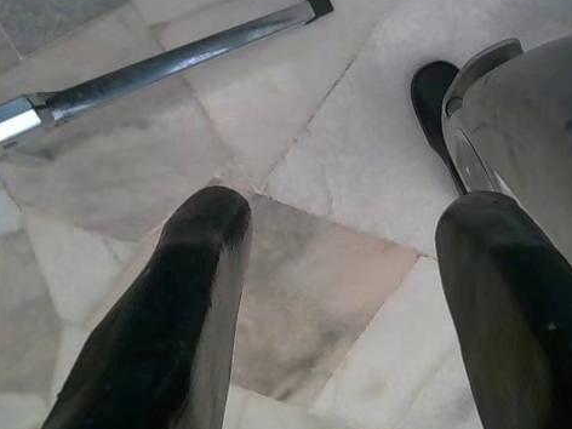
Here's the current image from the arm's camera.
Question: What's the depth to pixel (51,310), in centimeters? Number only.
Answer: 71.4

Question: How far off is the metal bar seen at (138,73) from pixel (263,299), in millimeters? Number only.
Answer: 374

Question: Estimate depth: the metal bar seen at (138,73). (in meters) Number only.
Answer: 0.376

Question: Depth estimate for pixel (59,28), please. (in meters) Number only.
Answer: 0.578

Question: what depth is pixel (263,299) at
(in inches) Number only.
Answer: 26.2

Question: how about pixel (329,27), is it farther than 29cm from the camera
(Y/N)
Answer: Y

